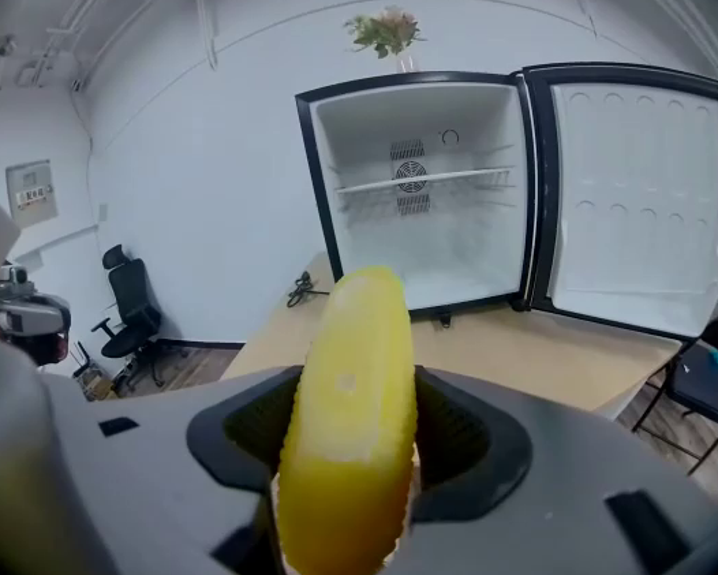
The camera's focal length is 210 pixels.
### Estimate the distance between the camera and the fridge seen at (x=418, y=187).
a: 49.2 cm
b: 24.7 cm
a

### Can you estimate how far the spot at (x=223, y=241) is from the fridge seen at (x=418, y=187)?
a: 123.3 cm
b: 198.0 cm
a

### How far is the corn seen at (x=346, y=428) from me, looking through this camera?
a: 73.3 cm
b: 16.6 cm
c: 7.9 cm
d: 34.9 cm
c

